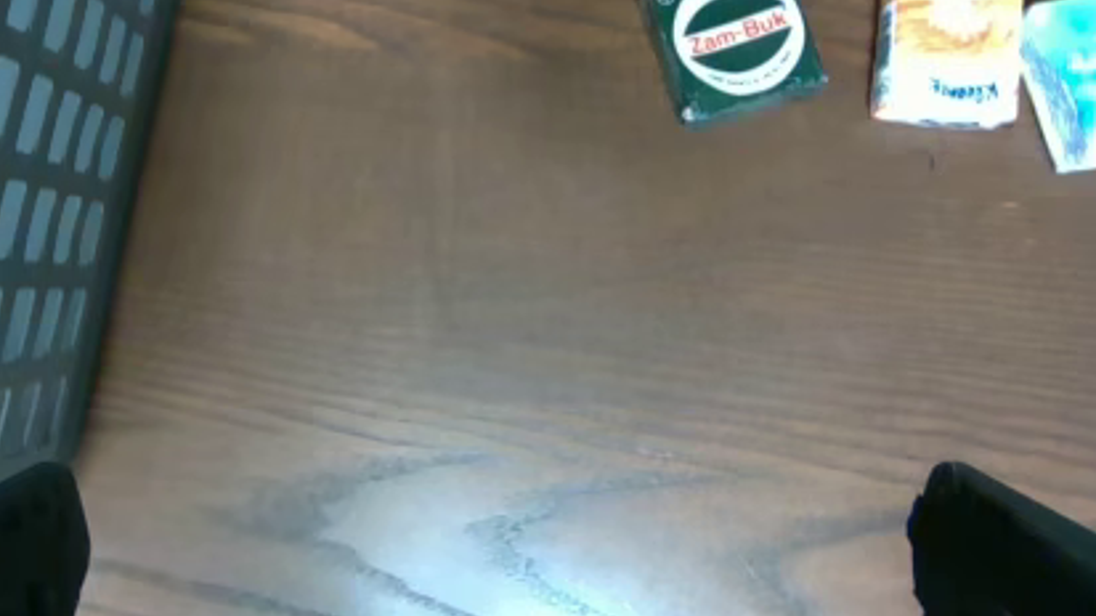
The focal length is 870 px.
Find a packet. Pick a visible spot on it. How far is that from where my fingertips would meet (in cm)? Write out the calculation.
Where the fingertips would meet: at (480, 514), depth ≈ 9.5 cm
Packet: at (946, 78), depth ≈ 36.2 cm
Ahead = object depth − fingertip depth = 36.2 − 9.5 = 26.7 cm
Right of the fingertips ≈ 19.4 cm
Down from the fingertips ≈ -8.9 cm
Total distance = √(ahead² + right² + down²) = √(26.7² + 19.4² + (-8.9)²) = 34.2 cm
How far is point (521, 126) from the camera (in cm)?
39.9
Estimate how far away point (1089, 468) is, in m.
0.364
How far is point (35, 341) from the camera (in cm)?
32.0
